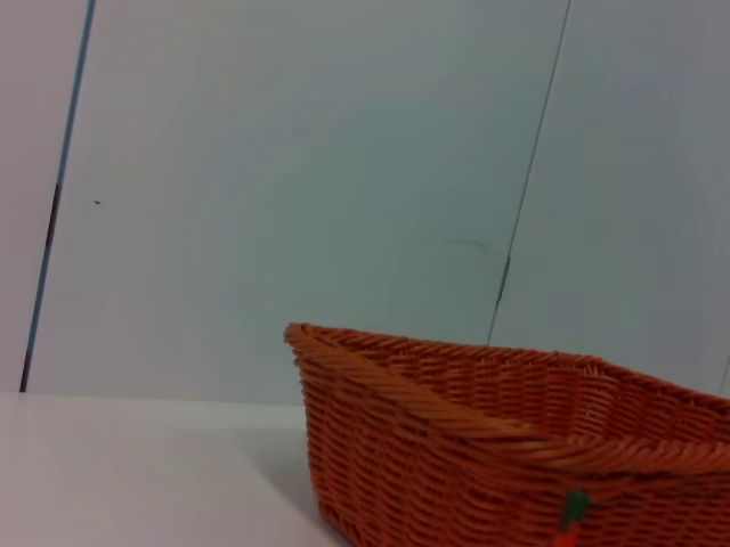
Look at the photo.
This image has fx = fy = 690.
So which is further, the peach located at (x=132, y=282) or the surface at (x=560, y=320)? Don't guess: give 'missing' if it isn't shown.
missing
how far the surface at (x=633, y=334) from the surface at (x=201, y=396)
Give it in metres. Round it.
0.44 m
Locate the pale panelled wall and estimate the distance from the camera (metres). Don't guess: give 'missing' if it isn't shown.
(x=343, y=171), 0.53 m
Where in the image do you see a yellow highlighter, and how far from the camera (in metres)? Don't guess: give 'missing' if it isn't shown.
missing
